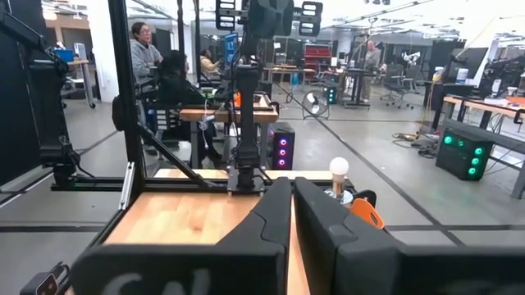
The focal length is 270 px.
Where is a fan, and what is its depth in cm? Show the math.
Position in the image: (316, 106)
Edge pixels: (303, 104), (327, 104)
Apparent size = 327 - 303 = 24 px
Real size ≈ 53.8 cm
Distance = focal length · real size / apparent size = 270 · 53.8 / 24 = 605.2 cm
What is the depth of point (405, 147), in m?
4.212
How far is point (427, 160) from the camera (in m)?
3.752
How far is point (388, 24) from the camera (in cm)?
505.7
